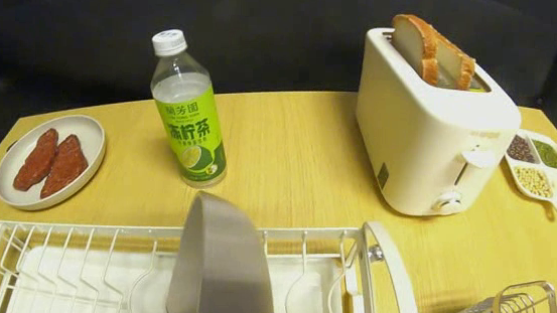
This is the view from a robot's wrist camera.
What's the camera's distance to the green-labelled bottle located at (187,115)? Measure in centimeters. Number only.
31.3
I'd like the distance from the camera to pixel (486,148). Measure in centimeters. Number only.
27.1
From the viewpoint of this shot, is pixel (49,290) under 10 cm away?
no
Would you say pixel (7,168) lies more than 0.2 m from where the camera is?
yes
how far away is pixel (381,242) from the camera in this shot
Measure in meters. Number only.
0.219
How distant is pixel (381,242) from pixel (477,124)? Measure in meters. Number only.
0.153
